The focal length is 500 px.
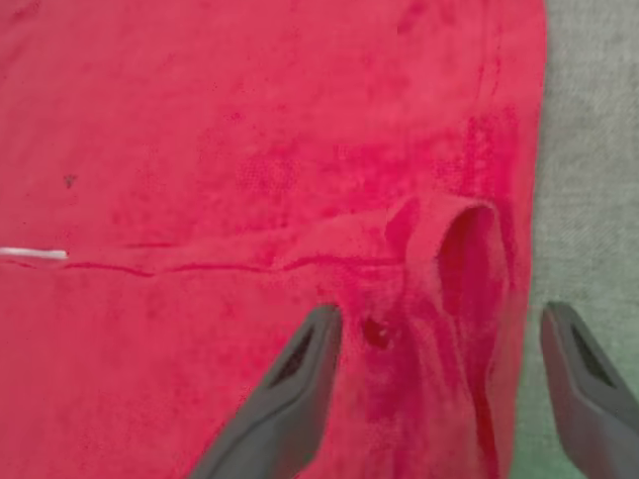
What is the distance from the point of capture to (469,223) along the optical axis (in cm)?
12.0

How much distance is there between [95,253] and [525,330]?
13.6 centimetres

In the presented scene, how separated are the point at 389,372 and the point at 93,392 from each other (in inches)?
3.55

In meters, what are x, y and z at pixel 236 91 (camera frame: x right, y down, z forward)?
(-0.027, -0.049, 0.174)

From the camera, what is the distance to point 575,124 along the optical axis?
12.2cm

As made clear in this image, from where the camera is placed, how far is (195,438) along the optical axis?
0.14 meters

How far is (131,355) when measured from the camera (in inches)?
6.16

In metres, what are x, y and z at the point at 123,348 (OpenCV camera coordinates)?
(-0.055, 0.031, 0.159)

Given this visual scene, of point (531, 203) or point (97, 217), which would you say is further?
point (97, 217)

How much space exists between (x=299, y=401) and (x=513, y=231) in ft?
0.22

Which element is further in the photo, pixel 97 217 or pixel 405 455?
pixel 97 217

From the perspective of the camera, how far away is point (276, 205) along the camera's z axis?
6.00 inches

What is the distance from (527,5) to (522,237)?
7.3 cm

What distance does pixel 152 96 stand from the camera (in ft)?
0.63

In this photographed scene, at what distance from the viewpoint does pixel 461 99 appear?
0.444ft

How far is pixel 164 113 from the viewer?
18.5 cm

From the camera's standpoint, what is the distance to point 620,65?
0.399 feet

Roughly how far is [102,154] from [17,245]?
42 millimetres

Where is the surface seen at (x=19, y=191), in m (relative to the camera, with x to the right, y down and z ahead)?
(-0.106, -0.018, 0.204)

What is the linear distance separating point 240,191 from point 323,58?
50 mm

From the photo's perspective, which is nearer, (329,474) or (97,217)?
(329,474)
